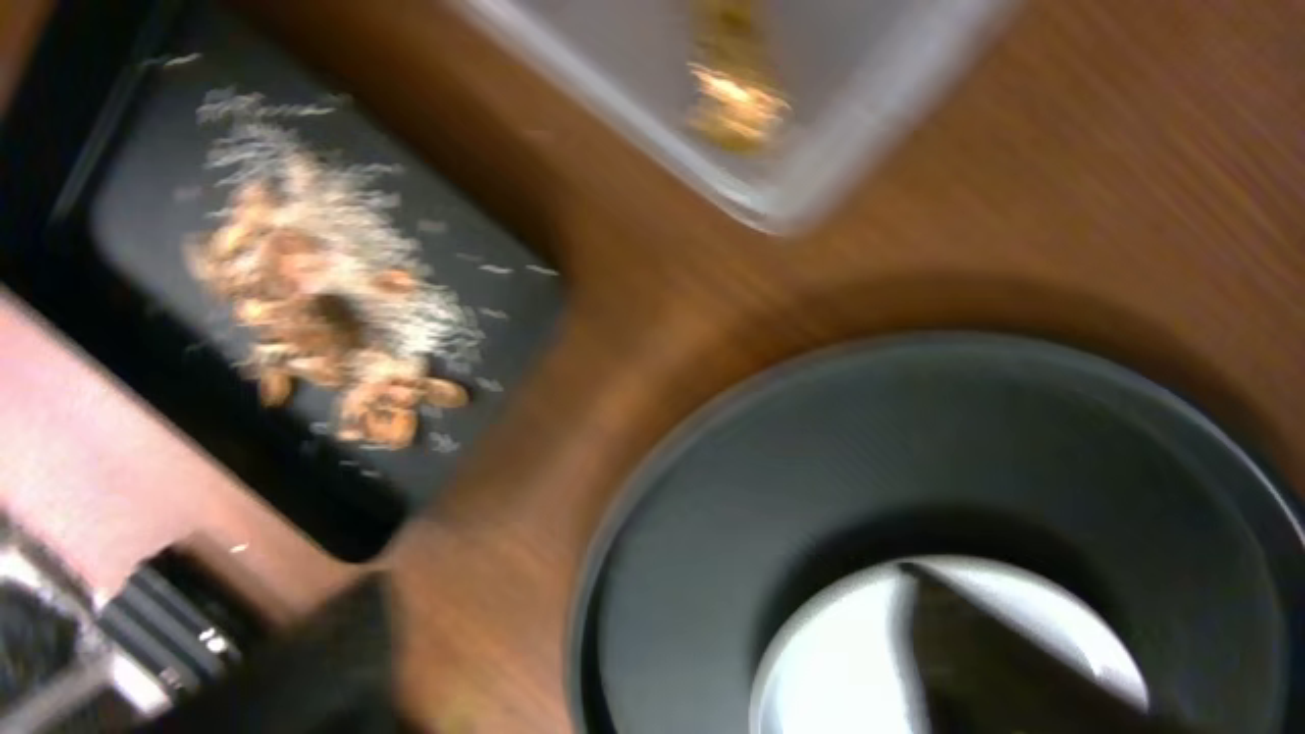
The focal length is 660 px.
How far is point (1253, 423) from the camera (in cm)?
30.1
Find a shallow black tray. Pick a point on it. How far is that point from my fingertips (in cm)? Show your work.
Where the fingertips would meet: pixel (647, 601), depth ≈ 9.5 cm
Shallow black tray: pixel (111, 190), depth ≈ 34.8 cm
Ahead = object depth - fingertip depth = 34.8 - 9.5 = 25.3 cm
Right of the fingertips ≈ -28.7 cm
Down from the fingertips ≈ -12.8 cm
Distance = sqrt(ahead^2 + right^2 + down^2) = sqrt(25.3^2 + (-28.7)^2 + (-12.8)^2) = 40.3 cm
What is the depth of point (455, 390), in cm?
34.4
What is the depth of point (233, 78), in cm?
32.7
